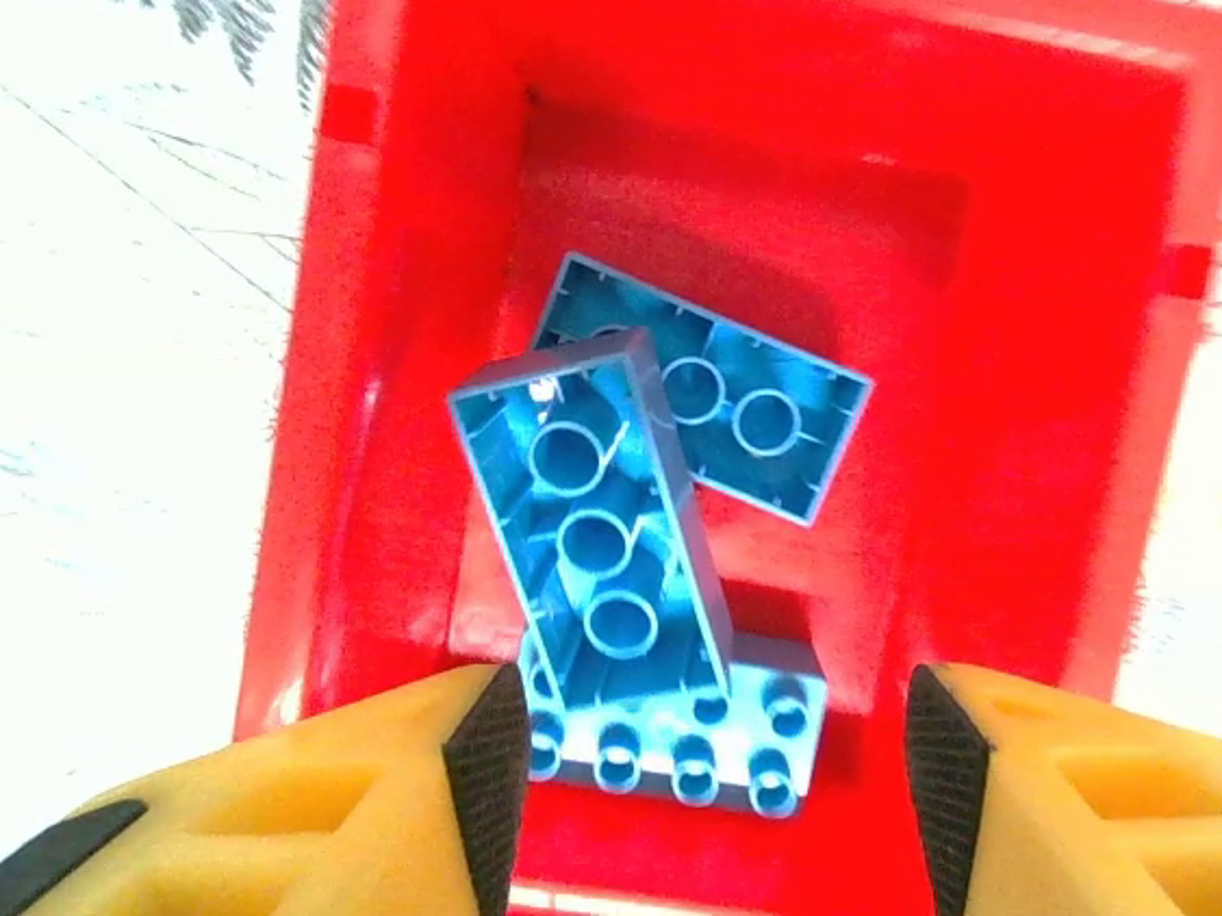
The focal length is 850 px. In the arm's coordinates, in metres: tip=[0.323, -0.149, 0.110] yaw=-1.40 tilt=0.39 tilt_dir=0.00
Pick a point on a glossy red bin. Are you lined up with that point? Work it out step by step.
Glossy red bin: at (413, 200)
Spot straight below the gripper: (694, 574)
Error right in the picture: about -0.040 m
Error up in the picture: about 0.062 m
Picture right, in the arm's axes = (cos(yaw), sin(yaw)) = (cos(-1.40), sin(-1.40)) = (0.170, -0.985)
Picture up, in the arm's axes = (-sin(yaw), cos(yaw)) = (0.985, 0.170)
Move = error right * picture right + error up * picture up = -0.040 * (0.170, -0.985) + 0.062 * (0.985, 0.170) = (0.054, 0.050) m
Target = tip + move = (0.323, -0.149) + (0.054, 0.050) = (0.377, -0.099) m
Distance to move = sqrt(0.054^2 + 0.050^2) = 0.074 m
Lined up (within 0.02 m)? 0.074 >= 0.02, so no
